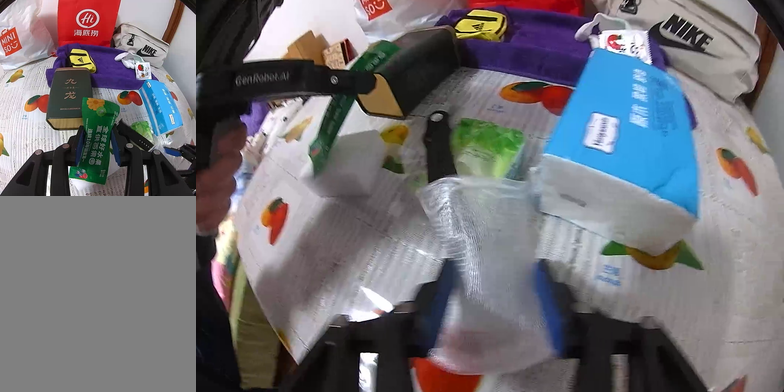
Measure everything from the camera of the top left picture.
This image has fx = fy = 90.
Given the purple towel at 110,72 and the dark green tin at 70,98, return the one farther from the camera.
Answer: The purple towel is farther.
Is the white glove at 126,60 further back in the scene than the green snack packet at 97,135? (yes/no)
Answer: yes
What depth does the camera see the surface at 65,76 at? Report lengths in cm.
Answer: Somewhere near 17.2 cm.
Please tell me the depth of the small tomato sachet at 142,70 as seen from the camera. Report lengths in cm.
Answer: Maybe 29.1 cm.
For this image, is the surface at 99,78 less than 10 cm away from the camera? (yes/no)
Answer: no
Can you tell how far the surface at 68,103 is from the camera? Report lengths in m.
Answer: 0.138 m from the camera.
